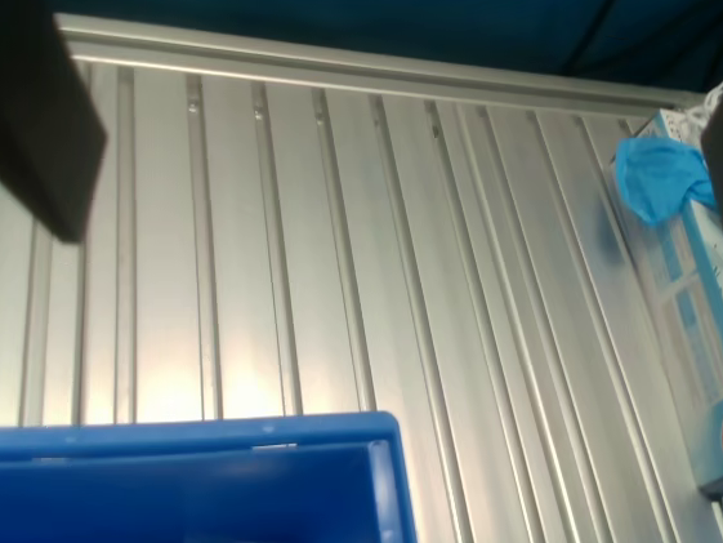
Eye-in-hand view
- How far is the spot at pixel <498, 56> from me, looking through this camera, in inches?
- 24.0 in
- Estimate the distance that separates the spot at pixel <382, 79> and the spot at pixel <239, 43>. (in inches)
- 3.9 in
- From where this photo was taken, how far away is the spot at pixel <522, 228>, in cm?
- 50.6 cm
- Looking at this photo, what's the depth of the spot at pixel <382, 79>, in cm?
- 53.5 cm
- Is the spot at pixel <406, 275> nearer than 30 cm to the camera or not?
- No
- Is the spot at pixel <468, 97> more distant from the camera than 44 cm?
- Yes
